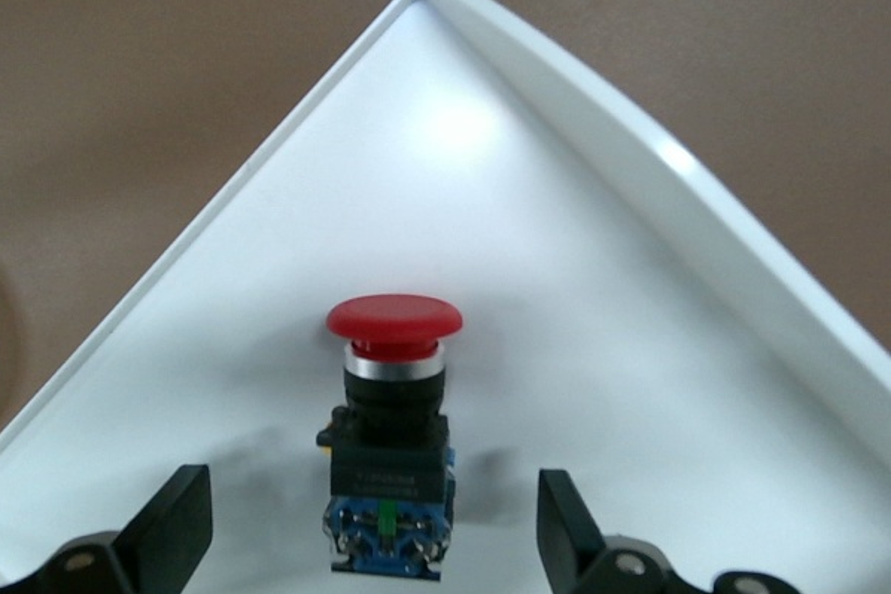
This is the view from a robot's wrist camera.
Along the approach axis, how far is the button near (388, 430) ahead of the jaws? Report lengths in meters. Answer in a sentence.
Ignoring sideways offset, the button near (388, 430) is ahead of the fingertips along the gripper's axis by 0.013 m.
